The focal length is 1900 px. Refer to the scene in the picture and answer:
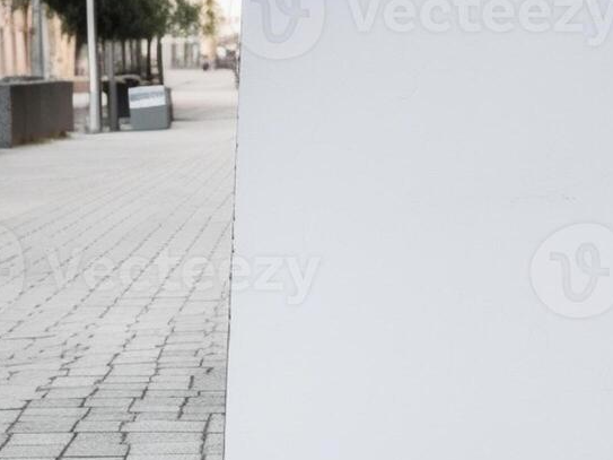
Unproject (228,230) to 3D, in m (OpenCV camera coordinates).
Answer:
(-0.60, 0.00, 14.67)

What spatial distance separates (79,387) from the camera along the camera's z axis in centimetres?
759

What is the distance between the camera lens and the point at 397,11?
14.7 ft

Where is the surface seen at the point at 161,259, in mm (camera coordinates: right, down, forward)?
(-960, 196, 12688)

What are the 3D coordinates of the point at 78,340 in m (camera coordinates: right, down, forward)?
(-1.07, 0.52, 8.92)

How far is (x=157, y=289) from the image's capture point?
1088 cm

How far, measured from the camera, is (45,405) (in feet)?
23.5

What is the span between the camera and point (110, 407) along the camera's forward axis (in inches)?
279

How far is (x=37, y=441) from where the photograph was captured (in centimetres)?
645

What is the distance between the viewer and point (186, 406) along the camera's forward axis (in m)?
7.11

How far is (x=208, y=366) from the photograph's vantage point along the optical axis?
8051 mm

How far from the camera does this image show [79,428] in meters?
6.68
